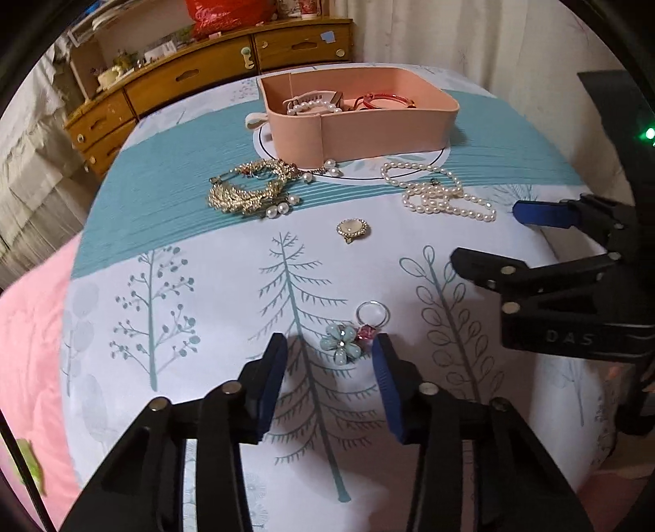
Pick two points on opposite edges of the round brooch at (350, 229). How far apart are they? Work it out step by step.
Real size ≈ 1.9 cm
Endpoints: (340, 235), (366, 222)
Size in the image = √((366 - 340)² + (235 - 222)²) = 29 px
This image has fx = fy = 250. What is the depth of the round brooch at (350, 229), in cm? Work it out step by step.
Depth = focal length × real size / size in the image = 250 × 1.9 / 29 = 16.4 cm
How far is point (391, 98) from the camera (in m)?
0.25
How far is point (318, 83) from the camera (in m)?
0.22
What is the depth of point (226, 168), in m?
0.20
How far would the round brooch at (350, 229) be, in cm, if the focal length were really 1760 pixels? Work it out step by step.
Depth = focal length × real size / size in the image = 1760 × 1.9 / 29 = 115.3 cm
